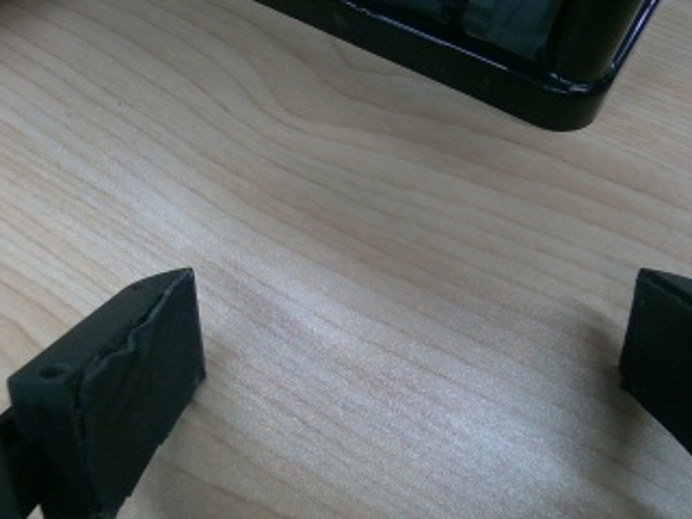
Query: depth of the spot at (416,466)
Result: Looking through the camera, the spot at (416,466) is about 0.088 m away.
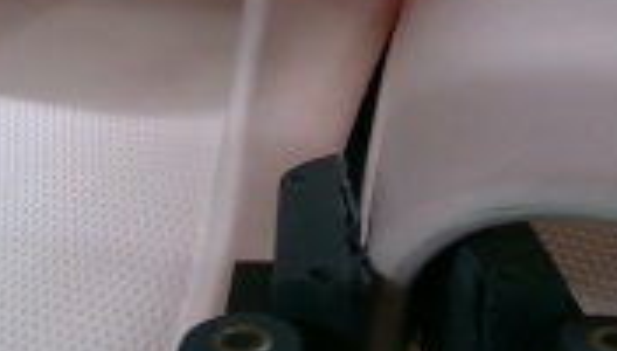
Query: depth of the spot at (26,191)
Result: Looking through the camera, the spot at (26,191) is about 0.125 m away.
